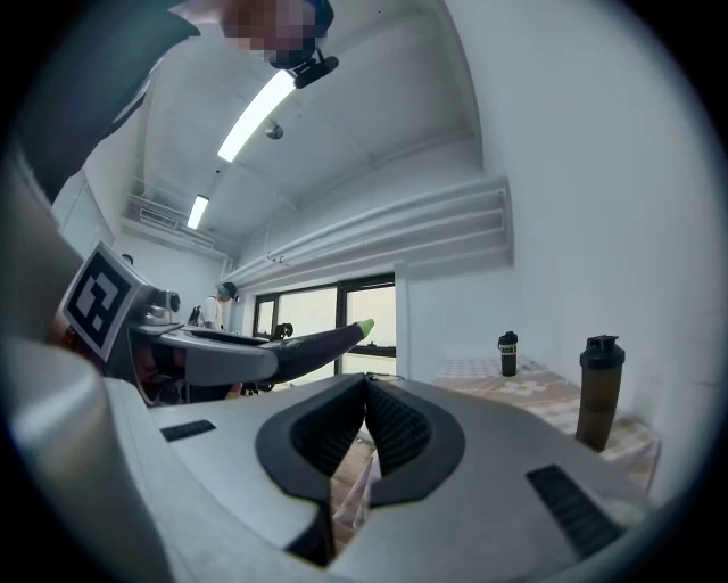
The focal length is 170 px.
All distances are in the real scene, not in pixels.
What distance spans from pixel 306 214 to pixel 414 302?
2.083m

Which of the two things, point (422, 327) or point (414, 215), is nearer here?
point (414, 215)

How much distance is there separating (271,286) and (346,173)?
2.258m

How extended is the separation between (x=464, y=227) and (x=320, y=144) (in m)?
1.952

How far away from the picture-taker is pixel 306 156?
1.898 metres

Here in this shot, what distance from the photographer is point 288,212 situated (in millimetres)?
2832

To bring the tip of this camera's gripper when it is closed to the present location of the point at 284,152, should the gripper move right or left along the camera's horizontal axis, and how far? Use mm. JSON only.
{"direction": "left", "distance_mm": 1050}

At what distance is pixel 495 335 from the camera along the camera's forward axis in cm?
110.8

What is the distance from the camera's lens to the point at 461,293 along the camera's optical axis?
131.2 centimetres

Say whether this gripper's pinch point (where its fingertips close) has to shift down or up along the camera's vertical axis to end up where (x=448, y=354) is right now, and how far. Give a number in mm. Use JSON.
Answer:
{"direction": "down", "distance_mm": 492}

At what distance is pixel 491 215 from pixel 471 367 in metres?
1.182

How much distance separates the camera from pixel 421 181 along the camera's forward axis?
5.109ft

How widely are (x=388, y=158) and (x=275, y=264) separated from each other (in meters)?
2.063

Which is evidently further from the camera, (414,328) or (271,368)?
(414,328)

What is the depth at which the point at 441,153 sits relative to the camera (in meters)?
1.493

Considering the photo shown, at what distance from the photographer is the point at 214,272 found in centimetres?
344.4

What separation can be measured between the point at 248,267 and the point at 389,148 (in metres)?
2.644

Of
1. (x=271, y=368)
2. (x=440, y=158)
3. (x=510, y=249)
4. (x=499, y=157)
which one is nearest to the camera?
(x=271, y=368)

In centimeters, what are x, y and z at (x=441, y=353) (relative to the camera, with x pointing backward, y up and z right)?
(-129.6, -54.2, 62.5)

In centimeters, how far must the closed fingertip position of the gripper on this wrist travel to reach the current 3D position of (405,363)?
148.4

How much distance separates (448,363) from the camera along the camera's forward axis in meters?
1.080

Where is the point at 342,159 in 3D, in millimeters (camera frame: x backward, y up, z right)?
(-1988, 1705, -304)

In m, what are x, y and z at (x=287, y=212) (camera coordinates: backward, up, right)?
(-2.856, 1.378, -1.438)

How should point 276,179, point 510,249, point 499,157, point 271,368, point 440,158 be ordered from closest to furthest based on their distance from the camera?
point 271,368, point 499,157, point 510,249, point 440,158, point 276,179

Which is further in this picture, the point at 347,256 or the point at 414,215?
the point at 347,256

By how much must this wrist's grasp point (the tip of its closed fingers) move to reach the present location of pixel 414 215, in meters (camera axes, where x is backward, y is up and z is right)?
(-1.162, 0.616, 0.391)

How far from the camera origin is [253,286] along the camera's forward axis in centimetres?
330.4
